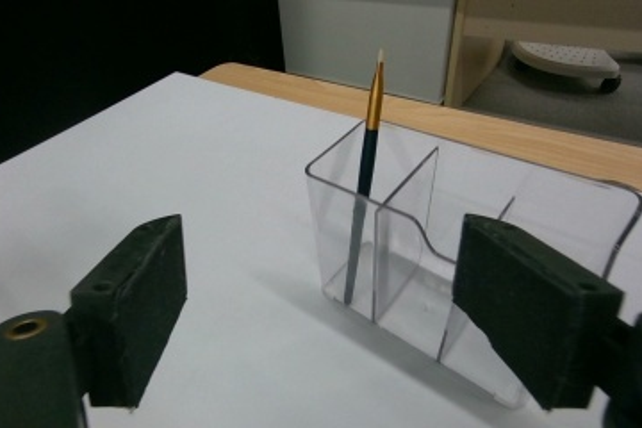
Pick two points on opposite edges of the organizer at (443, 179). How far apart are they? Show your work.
Physical size ~ 11.0 cm
Edges: (390, 330), (497, 155)
Apparent size = sqrt((497 - 390)**2 + (330 - 155)**2) = 205 px
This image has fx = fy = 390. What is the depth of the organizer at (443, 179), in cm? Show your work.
Depth = focal length * physical size / apparent size = 390 * 11.0 / 205 = 20.9 cm
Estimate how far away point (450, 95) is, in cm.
139.9
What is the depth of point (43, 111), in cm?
100.0
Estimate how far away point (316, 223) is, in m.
0.212
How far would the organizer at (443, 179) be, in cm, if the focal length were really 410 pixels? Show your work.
Depth = focal length * physical size / apparent size = 410 * 11.0 / 205 = 22.0 cm
